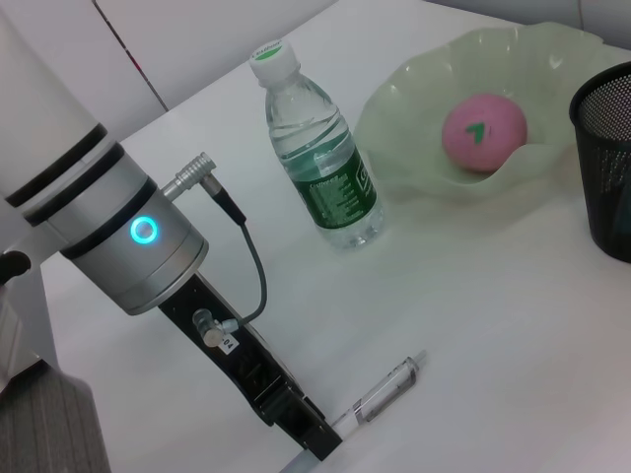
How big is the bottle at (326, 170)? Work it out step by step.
Real span ≈ 18.2 cm
Edge pixels: (267, 43), (361, 244)
Span in the image = √((361 − 267)² + (244 − 43)²) = 222 px
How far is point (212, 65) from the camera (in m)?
0.902
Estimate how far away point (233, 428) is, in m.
0.429
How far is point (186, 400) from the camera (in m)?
0.465
